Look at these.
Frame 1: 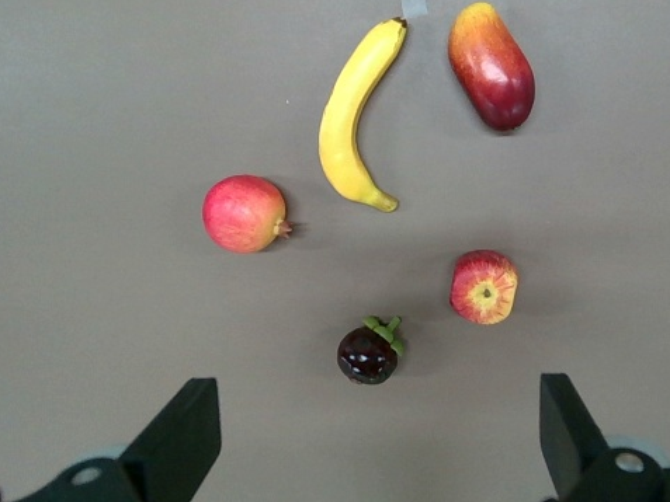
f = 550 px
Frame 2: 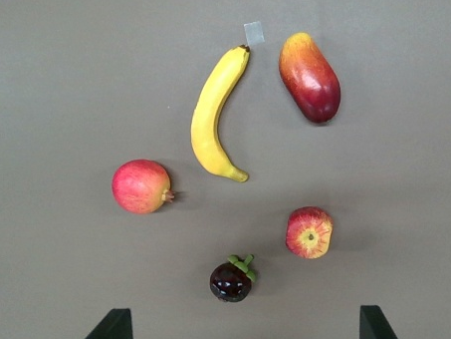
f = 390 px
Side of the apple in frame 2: right.
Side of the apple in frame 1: right.
